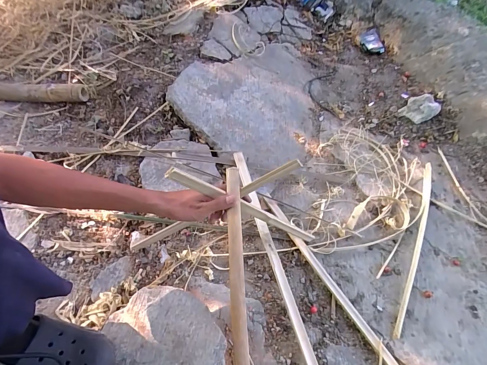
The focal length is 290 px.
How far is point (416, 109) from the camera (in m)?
0.900
